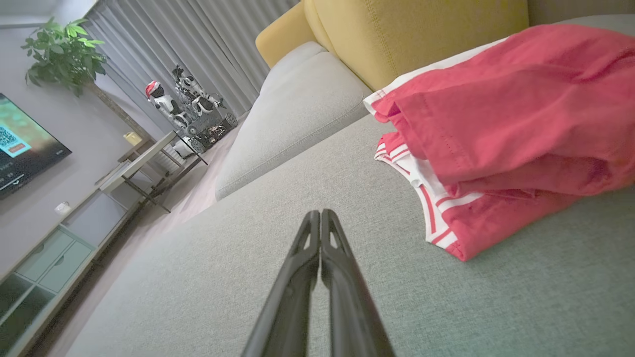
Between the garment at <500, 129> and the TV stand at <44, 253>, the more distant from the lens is the TV stand.
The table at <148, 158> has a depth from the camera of 203 cm.
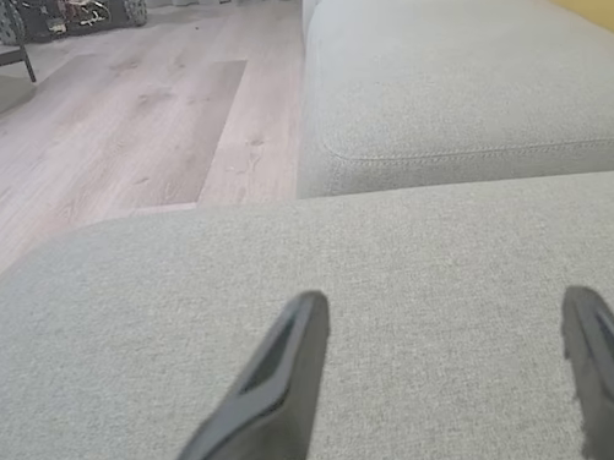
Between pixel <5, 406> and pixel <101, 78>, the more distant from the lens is pixel <101, 78>.
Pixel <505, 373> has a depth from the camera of 28 cm.
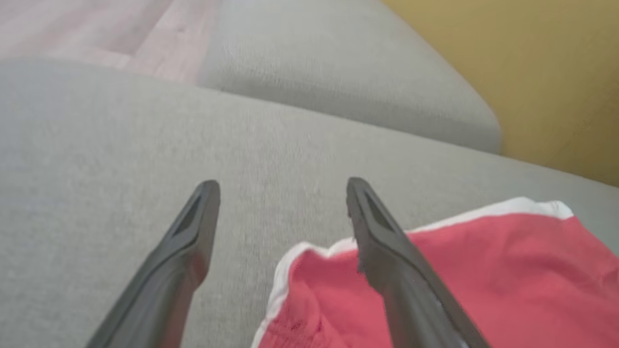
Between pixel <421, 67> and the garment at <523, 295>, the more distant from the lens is pixel <421, 67>.
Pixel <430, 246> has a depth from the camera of 20 cm.
